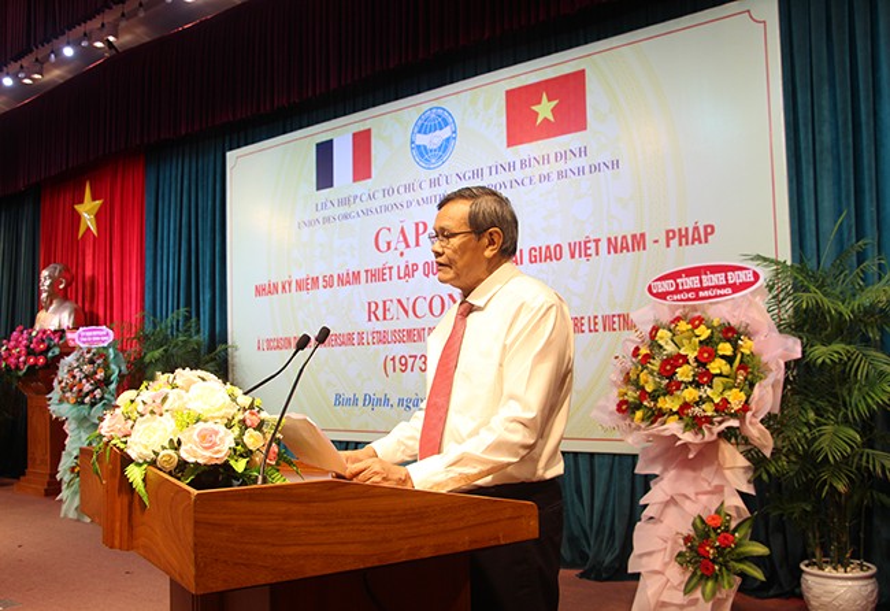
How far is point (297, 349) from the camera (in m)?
1.738
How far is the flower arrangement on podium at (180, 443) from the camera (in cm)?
144.4
